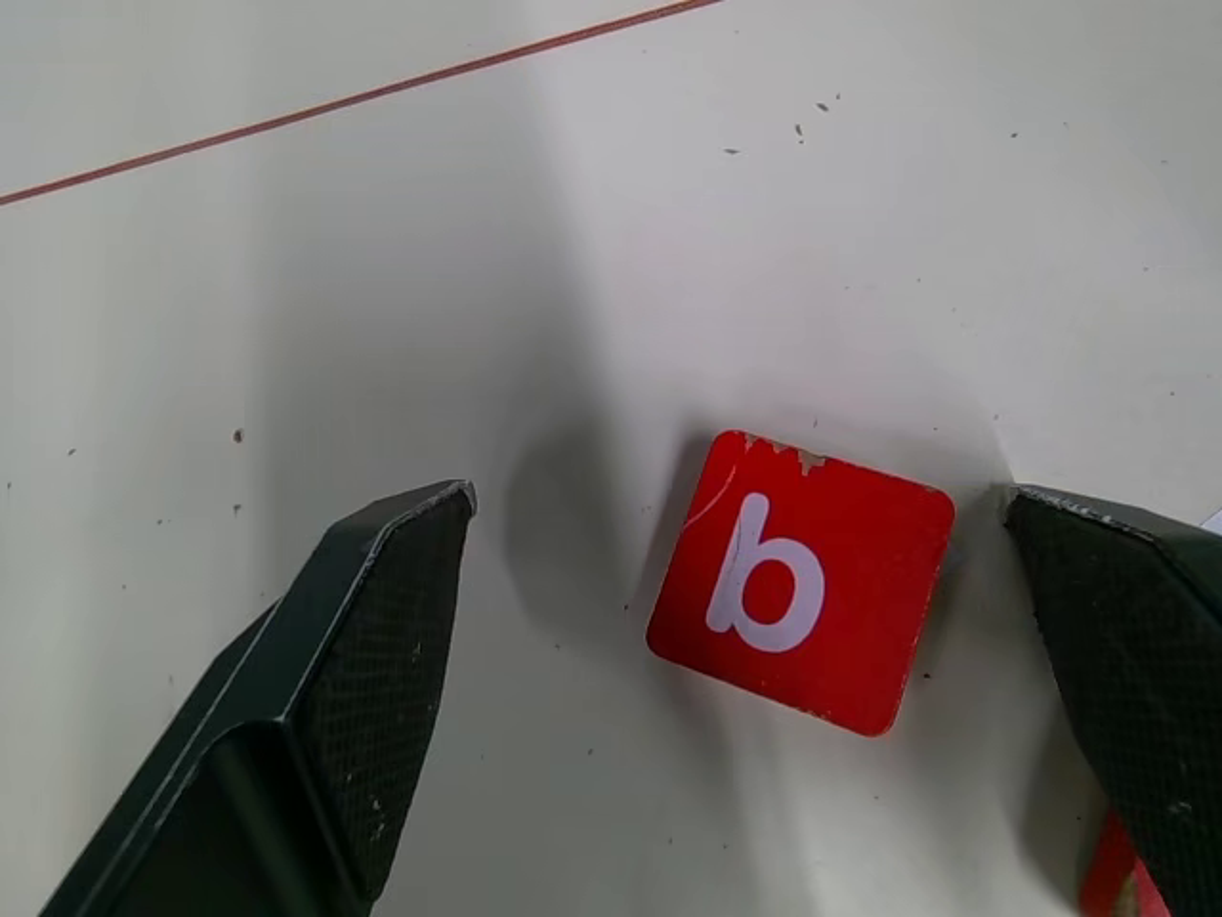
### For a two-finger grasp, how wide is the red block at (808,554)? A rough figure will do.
3 centimetres.

